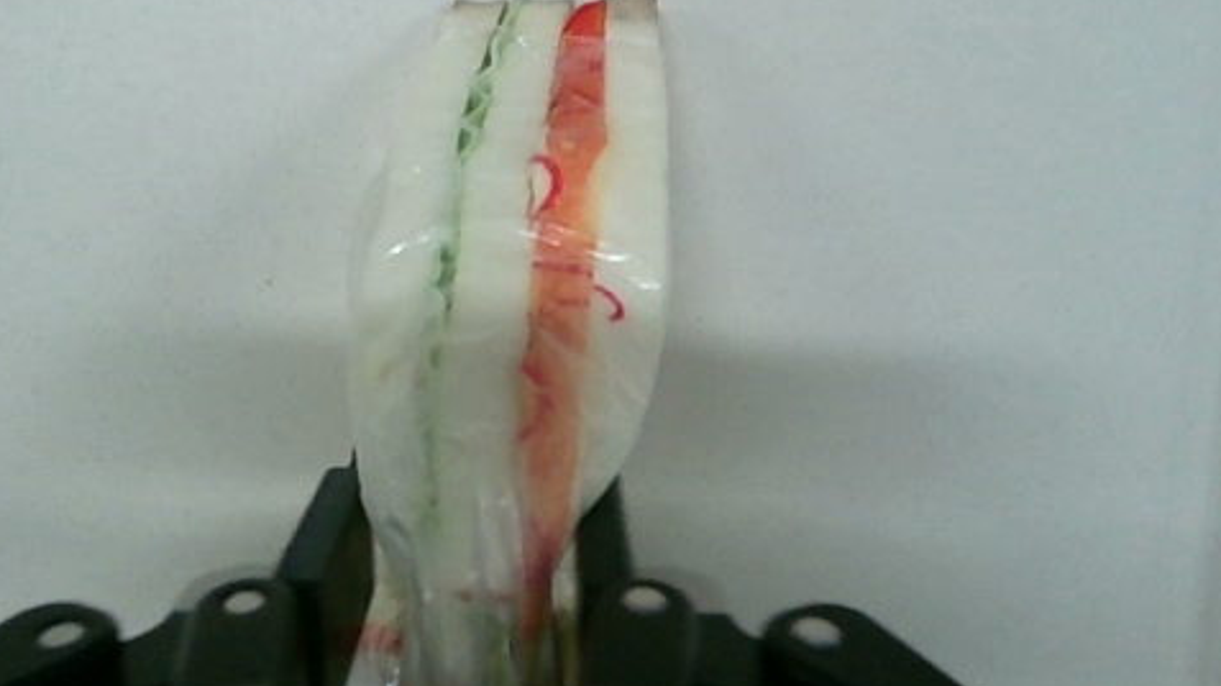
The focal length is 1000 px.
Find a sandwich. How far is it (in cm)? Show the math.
Position in the image: (510, 346)
Opposite edges: (351, 388), (647, 398)
Span in the image = sqrt((647 - 351)^2 + (398 - 388)^2) = 296 px
True span: about 4.2 cm
Depth = focal length * true span / span in the image = 1000 * 4.2 / 296 = 14.2 cm
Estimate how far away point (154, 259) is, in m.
0.216
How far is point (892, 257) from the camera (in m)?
0.232
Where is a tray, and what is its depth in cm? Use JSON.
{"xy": [31, 88], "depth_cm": 21.2}
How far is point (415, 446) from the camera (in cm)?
13.5
